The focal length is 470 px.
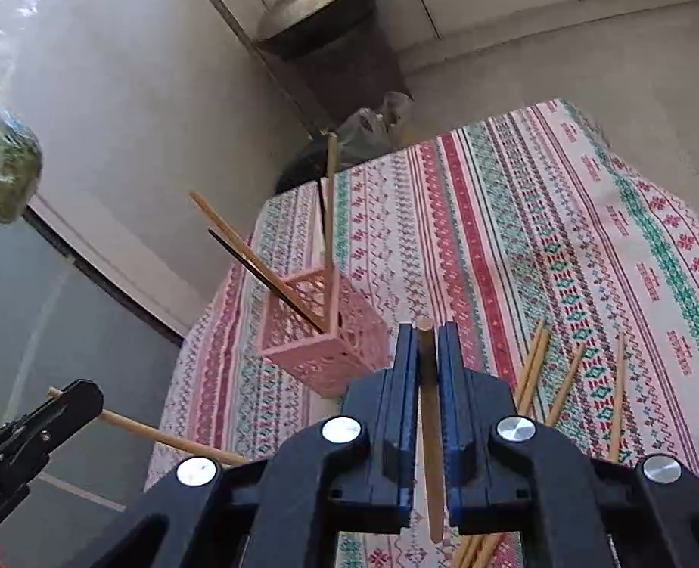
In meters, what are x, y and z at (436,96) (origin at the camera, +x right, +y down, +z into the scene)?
(0.219, -0.490, 1.135)

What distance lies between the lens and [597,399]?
12.18 inches

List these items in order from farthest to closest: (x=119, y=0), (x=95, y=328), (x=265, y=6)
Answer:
(x=265, y=6) → (x=119, y=0) → (x=95, y=328)

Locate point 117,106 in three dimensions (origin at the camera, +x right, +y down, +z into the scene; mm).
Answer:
(-421, -291, 706)

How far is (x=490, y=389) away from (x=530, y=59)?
46.67 inches

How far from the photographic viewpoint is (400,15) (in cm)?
108.8

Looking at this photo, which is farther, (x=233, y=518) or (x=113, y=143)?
(x=113, y=143)

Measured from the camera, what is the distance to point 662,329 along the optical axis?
0.307m

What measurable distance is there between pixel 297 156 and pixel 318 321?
0.786 m

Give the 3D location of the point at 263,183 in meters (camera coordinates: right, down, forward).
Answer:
(-0.205, -0.230, 1.064)

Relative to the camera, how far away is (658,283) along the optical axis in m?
0.327

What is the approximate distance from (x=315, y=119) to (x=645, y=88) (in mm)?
796

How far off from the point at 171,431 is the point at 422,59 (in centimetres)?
113.3

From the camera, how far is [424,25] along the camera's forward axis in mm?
1100

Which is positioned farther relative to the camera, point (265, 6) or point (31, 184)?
point (265, 6)

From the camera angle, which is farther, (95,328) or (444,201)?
(95,328)

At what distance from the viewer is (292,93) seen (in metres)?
1.008

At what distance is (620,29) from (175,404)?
49.97 inches

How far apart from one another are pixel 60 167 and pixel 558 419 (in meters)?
0.610

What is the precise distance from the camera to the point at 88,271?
1.756ft

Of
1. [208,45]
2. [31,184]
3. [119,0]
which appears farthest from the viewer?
[208,45]

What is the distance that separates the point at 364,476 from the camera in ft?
0.249

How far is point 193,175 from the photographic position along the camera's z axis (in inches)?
34.34
